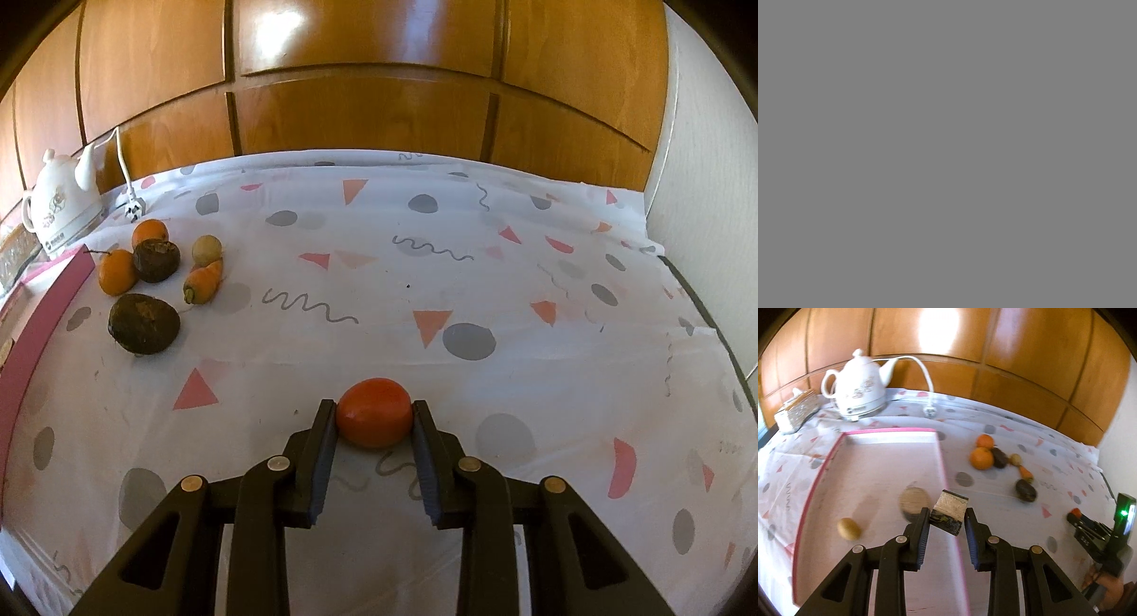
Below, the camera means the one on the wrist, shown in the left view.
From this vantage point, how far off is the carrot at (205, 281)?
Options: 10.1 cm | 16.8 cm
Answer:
16.8 cm
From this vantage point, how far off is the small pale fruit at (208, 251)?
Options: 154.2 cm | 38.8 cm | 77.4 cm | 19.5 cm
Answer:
19.5 cm
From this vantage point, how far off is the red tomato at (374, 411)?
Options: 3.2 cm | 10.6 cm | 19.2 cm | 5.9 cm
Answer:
10.6 cm
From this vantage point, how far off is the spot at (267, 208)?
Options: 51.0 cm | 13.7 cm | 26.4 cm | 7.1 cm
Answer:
26.4 cm
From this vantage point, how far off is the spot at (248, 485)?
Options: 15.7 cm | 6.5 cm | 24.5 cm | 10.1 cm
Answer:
6.5 cm
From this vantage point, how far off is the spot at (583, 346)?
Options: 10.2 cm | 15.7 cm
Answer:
15.7 cm
